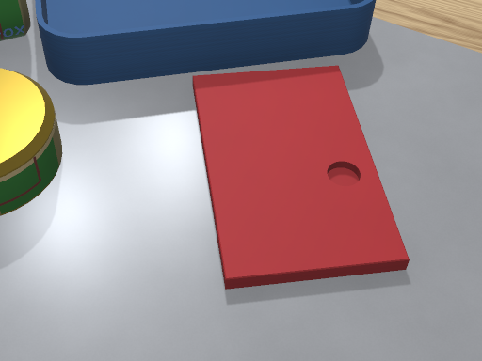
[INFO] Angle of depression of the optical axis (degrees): 49
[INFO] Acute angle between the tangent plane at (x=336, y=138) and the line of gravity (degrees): 90
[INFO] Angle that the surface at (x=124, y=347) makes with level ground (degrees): 0
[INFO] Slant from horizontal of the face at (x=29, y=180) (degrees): 90
